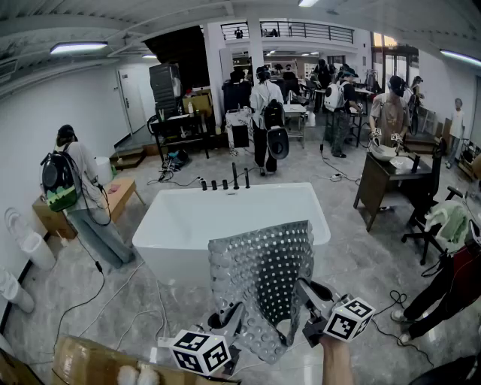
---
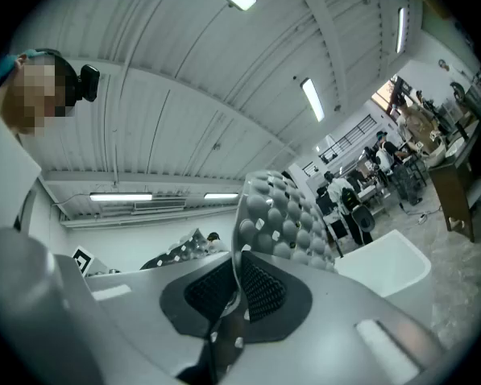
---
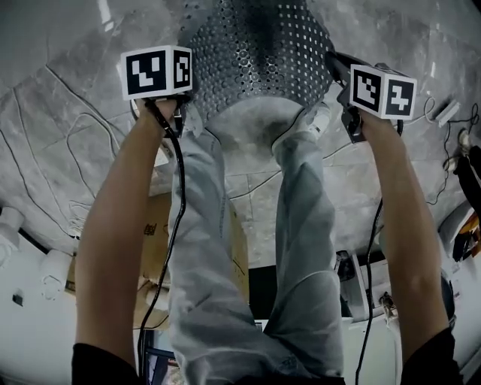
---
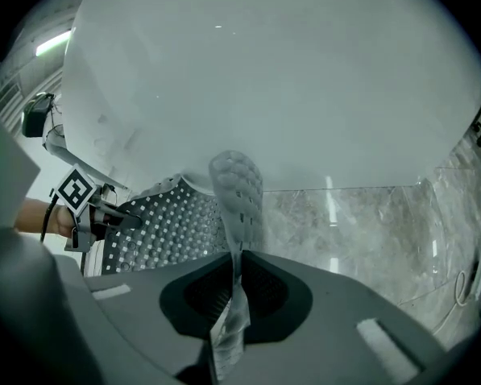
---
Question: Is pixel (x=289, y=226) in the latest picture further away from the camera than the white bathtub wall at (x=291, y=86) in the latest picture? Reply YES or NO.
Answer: YES.

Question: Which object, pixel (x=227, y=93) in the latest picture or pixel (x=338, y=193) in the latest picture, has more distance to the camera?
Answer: pixel (x=338, y=193) in the latest picture

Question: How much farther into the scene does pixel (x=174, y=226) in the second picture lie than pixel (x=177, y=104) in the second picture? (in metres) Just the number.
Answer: 1.98

